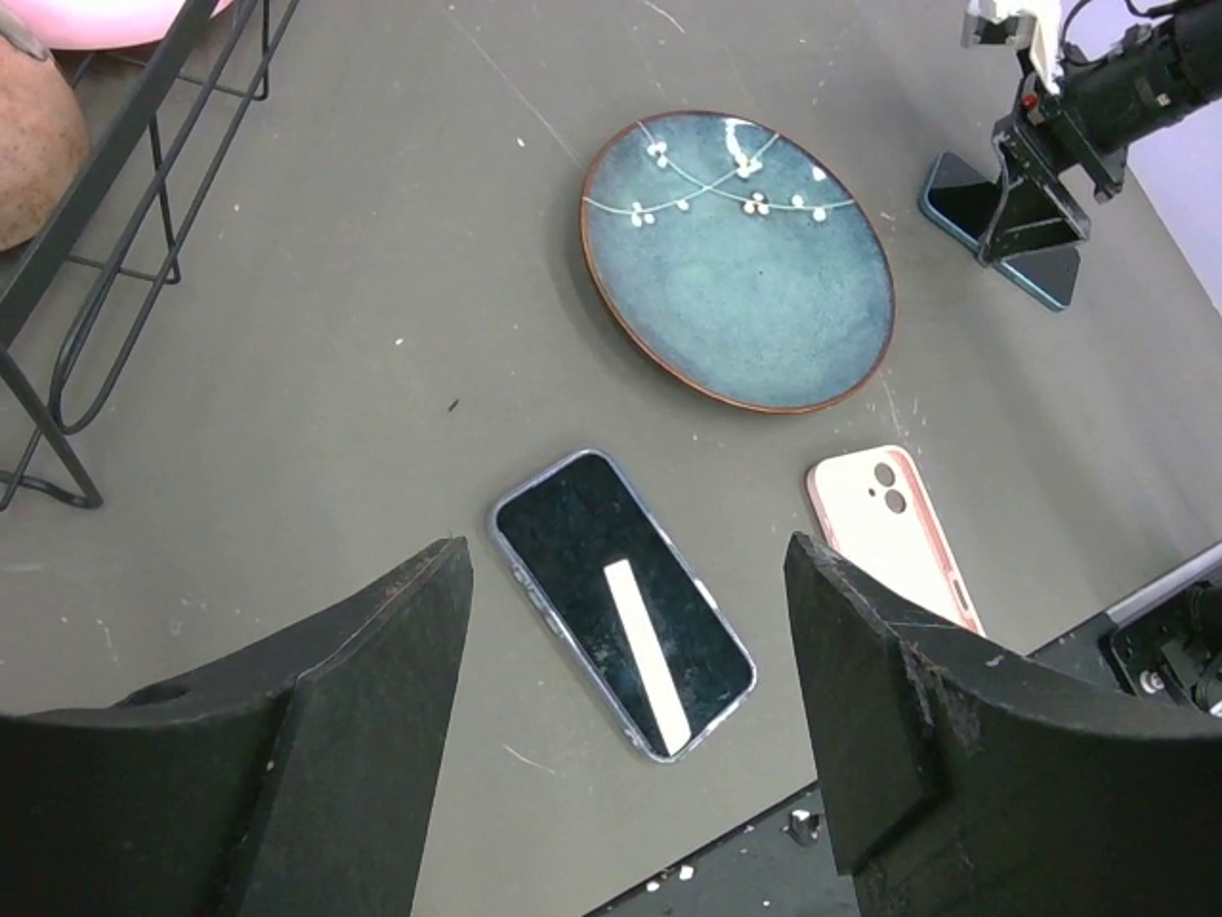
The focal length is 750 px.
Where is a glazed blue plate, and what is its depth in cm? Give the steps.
Pixel: (736, 258)
Endpoints: (613, 138), (860, 385)
Span in the image = √((860 - 613)² + (385 - 138)²) = 349 px
Physical span ≈ 21.0 cm
Depth = focal length · physical span / span in the image = 750 · 21.0 / 349 = 45.1 cm
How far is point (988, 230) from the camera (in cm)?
53.4
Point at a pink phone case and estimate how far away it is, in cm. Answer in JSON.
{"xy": [875, 514], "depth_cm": 44.7}
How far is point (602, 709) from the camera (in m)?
0.354
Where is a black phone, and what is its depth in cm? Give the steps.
Pixel: (613, 587)
Endpoints: (534, 478), (714, 727)
Span in the image = √((714 - 534)² + (727 - 478)²) = 307 px
Physical span ≈ 15.0 cm
Depth = focal length · physical span / span in the image = 750 · 15.0 / 307 = 36.6 cm
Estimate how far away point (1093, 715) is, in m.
0.062
